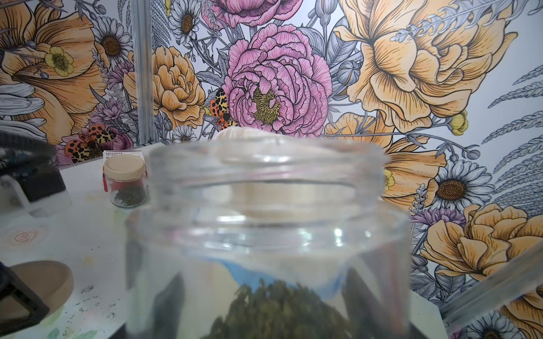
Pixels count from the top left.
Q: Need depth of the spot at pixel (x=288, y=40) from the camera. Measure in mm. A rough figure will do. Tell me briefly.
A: About 478 mm.
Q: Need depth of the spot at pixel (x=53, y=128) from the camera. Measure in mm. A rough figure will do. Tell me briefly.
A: About 527 mm.
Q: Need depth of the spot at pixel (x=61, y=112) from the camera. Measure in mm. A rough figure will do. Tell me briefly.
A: About 529 mm.
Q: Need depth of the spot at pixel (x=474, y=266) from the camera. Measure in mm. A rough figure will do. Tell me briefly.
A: About 492 mm.
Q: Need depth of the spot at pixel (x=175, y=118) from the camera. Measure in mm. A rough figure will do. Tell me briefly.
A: About 720 mm.
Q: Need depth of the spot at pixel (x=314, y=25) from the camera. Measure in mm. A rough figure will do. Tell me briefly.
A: About 446 mm.
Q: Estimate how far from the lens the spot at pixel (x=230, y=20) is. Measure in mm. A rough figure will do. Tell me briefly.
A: Roughly 517 mm from the viewpoint.
